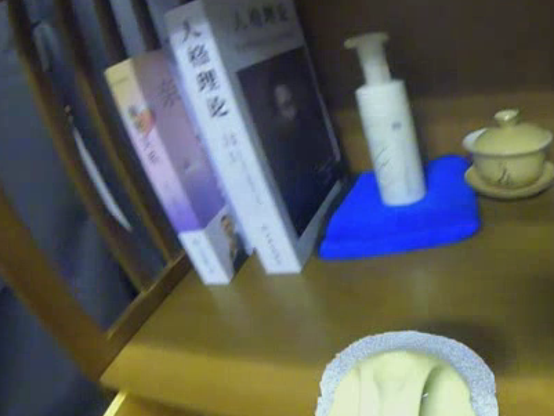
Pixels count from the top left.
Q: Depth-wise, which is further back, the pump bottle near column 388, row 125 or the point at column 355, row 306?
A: The pump bottle near column 388, row 125
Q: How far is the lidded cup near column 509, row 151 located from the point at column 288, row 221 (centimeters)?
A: 19.9 cm
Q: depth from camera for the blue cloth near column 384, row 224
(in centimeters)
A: 37.0 cm
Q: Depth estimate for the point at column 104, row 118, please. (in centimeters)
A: 38.9 cm
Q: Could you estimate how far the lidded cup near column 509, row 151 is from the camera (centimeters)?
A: 34.6 cm
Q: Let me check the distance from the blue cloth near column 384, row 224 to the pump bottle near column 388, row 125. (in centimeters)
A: 9.9 cm
